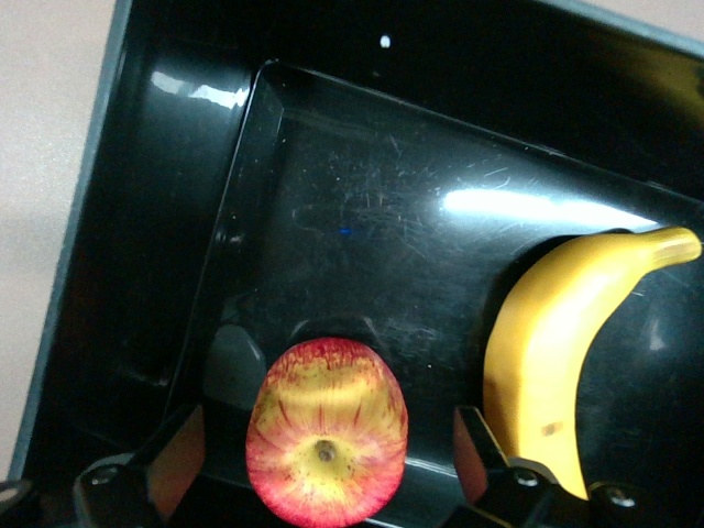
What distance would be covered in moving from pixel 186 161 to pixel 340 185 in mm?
76

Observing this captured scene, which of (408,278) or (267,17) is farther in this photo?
(408,278)

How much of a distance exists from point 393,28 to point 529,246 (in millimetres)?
127

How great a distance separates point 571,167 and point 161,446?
21.6 cm

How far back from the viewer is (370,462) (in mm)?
161

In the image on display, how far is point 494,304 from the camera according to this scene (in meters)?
0.223

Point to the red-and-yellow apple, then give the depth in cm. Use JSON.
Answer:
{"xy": [327, 431], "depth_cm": 15.8}

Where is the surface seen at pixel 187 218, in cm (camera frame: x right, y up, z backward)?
(-7.3, 2.2, -18.5)

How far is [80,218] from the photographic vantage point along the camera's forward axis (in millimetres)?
118

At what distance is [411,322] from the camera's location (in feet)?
0.733

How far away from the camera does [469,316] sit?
0.223 meters

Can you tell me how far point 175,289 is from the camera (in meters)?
0.196

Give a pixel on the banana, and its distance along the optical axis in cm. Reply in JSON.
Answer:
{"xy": [551, 352], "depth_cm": 18.7}

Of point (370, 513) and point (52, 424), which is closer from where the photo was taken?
point (52, 424)

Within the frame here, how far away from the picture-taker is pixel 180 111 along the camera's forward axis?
0.495 ft

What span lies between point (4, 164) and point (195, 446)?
18.3cm

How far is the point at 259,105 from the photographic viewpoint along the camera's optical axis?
211 millimetres

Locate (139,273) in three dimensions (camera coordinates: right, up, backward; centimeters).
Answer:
(-8.0, -0.2, -15.8)

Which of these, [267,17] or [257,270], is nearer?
[267,17]
